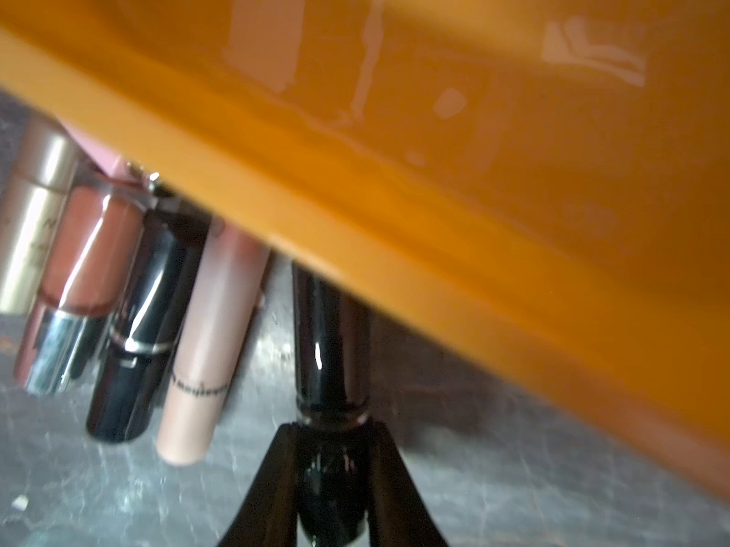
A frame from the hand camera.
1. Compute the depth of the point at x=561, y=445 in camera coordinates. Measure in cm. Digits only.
10.6
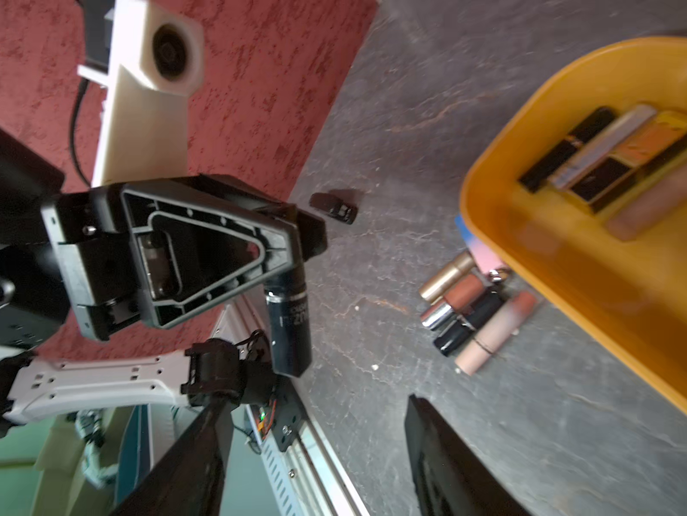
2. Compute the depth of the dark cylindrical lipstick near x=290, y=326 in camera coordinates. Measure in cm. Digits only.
13.2
